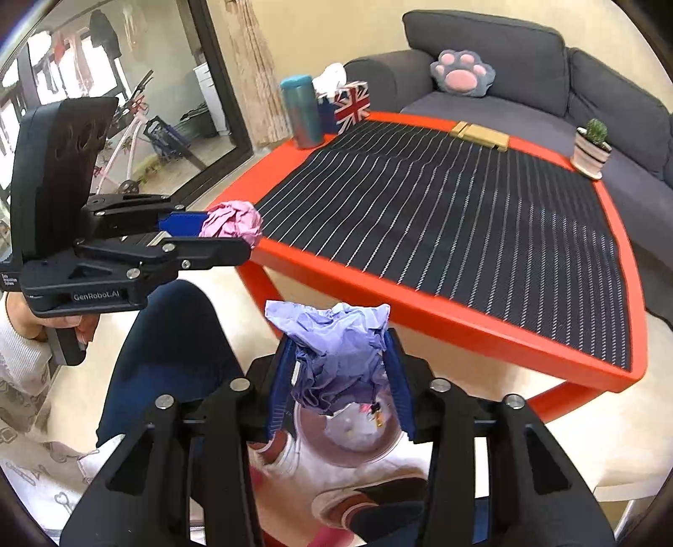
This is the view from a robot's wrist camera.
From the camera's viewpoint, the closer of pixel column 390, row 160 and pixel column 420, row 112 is pixel column 390, row 160.
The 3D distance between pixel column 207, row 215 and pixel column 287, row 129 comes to 158 cm.
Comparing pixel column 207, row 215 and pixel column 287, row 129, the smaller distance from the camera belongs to pixel column 207, row 215.
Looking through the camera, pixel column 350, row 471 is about 50 cm away.
